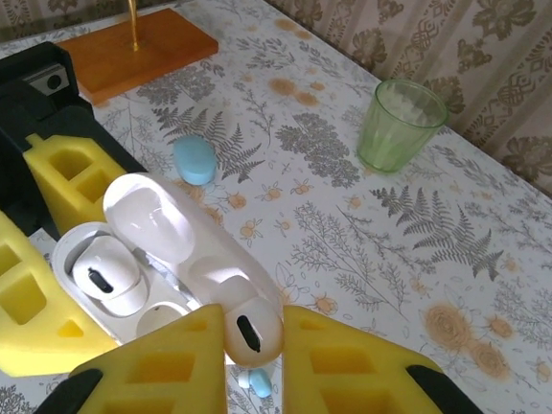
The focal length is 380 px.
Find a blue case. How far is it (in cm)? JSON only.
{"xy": [195, 159], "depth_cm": 40.2}
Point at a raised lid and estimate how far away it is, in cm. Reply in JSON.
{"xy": [164, 218], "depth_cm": 9.9}
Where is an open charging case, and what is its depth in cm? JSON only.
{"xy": [83, 242], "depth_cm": 9.9}
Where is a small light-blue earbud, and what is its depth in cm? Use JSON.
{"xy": [260, 381], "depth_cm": 28.8}
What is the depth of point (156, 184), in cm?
9.8
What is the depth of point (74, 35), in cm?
55.5
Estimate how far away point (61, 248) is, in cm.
9.7
